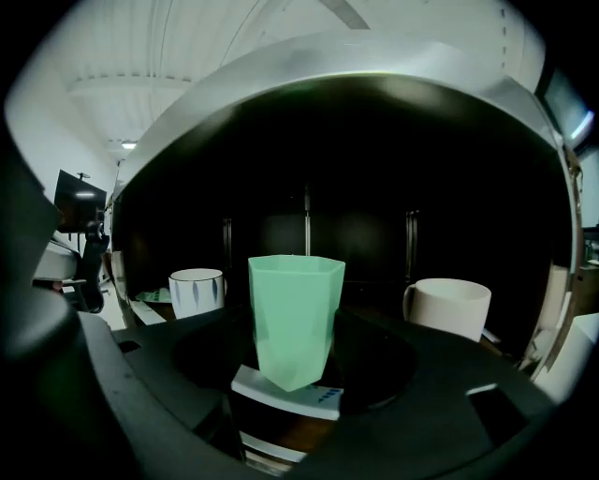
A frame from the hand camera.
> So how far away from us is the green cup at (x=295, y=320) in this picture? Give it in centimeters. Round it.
7 centimeters
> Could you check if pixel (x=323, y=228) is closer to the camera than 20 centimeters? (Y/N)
N
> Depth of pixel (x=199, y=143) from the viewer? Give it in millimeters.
102 millimeters
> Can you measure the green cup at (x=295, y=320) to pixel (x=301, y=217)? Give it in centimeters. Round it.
45 centimeters
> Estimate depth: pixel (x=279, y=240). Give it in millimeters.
531 millimeters
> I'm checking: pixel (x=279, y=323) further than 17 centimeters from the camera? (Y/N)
N
